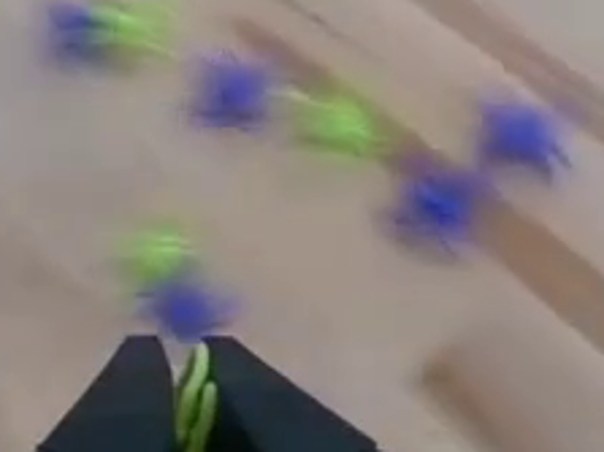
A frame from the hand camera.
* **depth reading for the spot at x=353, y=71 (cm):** 27.6
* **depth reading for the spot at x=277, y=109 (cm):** 27.4
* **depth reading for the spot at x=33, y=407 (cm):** 25.8
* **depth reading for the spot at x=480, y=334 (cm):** 26.1
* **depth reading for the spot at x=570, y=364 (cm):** 25.9
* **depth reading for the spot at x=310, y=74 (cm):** 27.6
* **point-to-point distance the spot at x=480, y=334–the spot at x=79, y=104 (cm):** 13.9
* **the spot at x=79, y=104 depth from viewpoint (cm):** 27.6
